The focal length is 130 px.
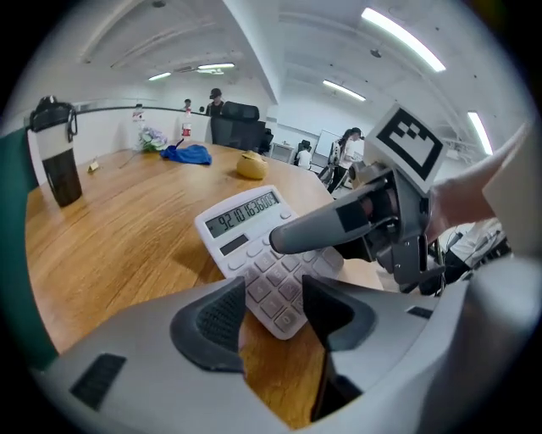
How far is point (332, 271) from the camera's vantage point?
131mm

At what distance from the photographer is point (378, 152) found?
0.07 metres

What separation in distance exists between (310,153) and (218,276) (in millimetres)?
4911

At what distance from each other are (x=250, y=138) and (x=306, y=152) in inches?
127.02

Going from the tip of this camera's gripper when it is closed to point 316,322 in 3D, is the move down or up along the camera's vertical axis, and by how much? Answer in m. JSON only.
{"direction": "down", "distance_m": 0.022}

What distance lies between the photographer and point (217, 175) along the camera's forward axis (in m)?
0.33

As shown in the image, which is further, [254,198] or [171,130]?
[171,130]

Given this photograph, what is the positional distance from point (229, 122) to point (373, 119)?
517.0 cm

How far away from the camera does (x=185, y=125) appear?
2.103ft

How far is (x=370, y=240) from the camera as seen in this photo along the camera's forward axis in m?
0.12

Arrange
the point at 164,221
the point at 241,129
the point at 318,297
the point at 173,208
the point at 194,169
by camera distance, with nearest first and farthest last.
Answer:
1. the point at 318,297
2. the point at 164,221
3. the point at 173,208
4. the point at 194,169
5. the point at 241,129

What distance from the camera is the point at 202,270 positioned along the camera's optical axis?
0.12m

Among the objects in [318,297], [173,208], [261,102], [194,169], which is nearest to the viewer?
[318,297]

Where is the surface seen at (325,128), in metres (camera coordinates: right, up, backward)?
(1.865, 3.011, -3.690)

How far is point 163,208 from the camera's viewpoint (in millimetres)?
170

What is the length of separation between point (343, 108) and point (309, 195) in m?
5.09

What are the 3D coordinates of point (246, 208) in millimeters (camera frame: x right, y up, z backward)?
(-30, 8, -147)

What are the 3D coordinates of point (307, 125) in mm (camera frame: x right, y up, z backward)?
(1251, 3091, -3760)

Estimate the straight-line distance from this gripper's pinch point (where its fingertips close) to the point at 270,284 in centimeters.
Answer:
1.4

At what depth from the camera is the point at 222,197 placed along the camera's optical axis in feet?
0.80

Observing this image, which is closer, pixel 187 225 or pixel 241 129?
pixel 187 225

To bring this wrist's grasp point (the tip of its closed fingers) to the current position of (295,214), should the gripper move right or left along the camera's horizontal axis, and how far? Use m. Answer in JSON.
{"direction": "right", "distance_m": 0.025}

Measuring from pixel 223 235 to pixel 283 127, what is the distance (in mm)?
4952

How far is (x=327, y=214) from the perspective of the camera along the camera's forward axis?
3.57 inches

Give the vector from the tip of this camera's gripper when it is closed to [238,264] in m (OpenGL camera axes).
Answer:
(-0.039, 0.007, -0.005)
